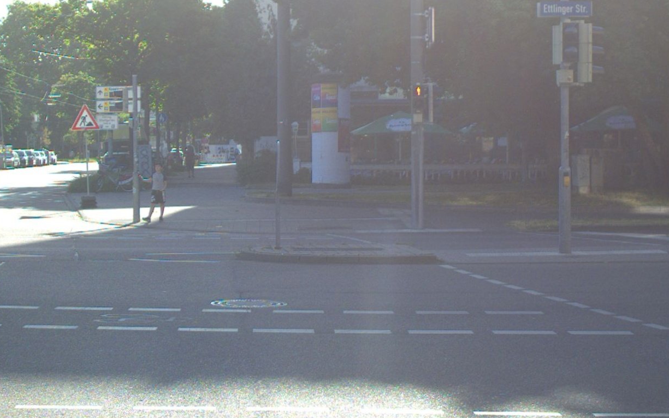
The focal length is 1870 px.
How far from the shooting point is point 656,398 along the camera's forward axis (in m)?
12.5

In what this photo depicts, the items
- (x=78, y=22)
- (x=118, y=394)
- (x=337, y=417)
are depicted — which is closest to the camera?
(x=337, y=417)

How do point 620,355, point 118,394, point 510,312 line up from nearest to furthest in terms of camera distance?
point 118,394 → point 620,355 → point 510,312

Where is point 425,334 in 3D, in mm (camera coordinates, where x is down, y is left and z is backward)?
(1093, -792, -16420)

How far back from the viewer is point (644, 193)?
48.4m

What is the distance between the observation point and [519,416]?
1158 centimetres

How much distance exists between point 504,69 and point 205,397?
1427 inches

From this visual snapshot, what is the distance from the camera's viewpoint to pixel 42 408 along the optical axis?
37.5 ft

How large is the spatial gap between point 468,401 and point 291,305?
22.4 feet

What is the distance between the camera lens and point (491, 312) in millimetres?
18451

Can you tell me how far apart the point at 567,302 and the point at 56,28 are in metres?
61.1

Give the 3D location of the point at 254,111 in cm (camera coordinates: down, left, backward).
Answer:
(-376, 310, -7267)

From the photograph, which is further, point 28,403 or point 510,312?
point 510,312

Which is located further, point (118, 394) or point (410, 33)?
point (410, 33)

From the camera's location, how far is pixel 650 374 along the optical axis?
45.5ft

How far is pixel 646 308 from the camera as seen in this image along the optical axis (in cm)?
1885

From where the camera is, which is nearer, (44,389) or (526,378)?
(44,389)

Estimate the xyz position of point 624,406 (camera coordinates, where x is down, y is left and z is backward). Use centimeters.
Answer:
(126, -186, -1213)

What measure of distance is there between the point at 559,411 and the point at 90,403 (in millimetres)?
2951

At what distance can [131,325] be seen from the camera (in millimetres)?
16881

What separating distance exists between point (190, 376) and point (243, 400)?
131cm

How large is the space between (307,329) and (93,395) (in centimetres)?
490

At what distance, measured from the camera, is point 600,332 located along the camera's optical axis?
1681 centimetres
